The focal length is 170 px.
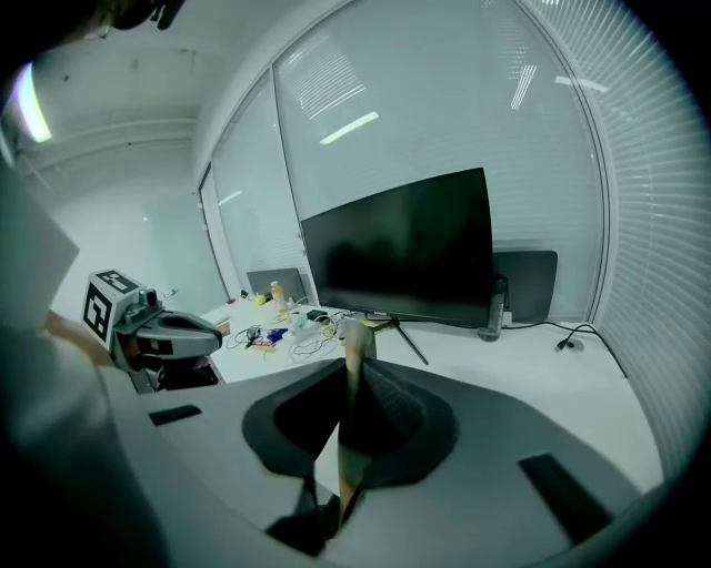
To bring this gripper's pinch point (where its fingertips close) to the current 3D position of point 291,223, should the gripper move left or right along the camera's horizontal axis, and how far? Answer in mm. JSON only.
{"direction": "left", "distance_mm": 353}

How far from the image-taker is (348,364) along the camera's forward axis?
0.097m

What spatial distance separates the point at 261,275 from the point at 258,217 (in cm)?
43.4

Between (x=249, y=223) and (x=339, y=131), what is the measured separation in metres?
0.967

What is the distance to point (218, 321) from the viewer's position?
3.256ft

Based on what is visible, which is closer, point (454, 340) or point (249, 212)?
point (454, 340)

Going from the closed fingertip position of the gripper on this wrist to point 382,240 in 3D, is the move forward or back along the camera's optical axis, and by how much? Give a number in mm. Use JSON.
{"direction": "forward", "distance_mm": 343}

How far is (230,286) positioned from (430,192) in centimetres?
244.7

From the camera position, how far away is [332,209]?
522mm

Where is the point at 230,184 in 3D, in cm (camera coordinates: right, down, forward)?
(-112.4, -86.3, 116.2)

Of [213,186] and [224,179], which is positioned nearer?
[224,179]

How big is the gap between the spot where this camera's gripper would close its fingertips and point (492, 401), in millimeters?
85

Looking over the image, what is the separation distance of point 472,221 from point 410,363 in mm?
398

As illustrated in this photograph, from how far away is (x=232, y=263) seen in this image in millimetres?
1579

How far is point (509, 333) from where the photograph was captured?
16.47 inches

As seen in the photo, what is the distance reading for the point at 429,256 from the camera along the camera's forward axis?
0.388 m

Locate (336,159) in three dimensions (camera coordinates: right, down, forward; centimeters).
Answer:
(-8.7, -51.7, 61.4)

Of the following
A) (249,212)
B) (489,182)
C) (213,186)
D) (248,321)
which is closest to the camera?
(489,182)

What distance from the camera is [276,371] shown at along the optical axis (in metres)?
0.504

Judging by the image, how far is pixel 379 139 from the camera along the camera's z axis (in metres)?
0.500

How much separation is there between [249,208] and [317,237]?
0.894 m

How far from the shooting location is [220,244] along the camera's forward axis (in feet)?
5.595

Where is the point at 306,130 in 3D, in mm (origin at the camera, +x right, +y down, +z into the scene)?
(-245, -733, 630)

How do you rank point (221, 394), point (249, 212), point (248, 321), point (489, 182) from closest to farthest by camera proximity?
point (221, 394)
point (489, 182)
point (248, 321)
point (249, 212)

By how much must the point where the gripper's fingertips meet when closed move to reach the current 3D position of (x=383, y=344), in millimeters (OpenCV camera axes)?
(98, 161, 436)

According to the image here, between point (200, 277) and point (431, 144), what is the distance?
299.1cm
